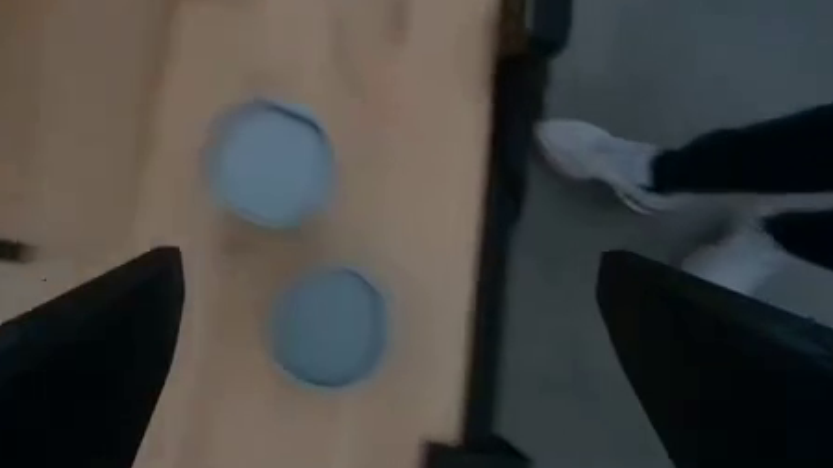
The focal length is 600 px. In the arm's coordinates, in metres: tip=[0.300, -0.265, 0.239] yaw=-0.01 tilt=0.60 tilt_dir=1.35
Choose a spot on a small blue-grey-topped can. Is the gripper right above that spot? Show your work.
Small blue-grey-topped can: at (271, 161)
Spot straight below the gripper: (309, 307)
Error right in the image ~ -0.023 m
Error up in the image ~ 0.071 m
Image right, in the arm's axes = (cos(yaw), sin(yaw)) = (cos(-0.01), sin(-0.01)) = (1.000, -0.010)
Image up, in the arm's axes = (-sin(yaw), cos(yaw)) = (0.010, 1.000)
Move = error right * image right + error up * image up = -0.023 * (1.000, -0.010) + 0.071 * (0.010, 1.000) = (-0.022, 0.071) m
Goal = tip + move = (0.300, -0.265) + (-0.022, 0.071) = (0.278, -0.194) m
Length of the move = sqrt((-0.022)**2 + 0.071**2) = 0.074 m
Lined up (within 0.02 m)? 0.074 >= 0.02, so no
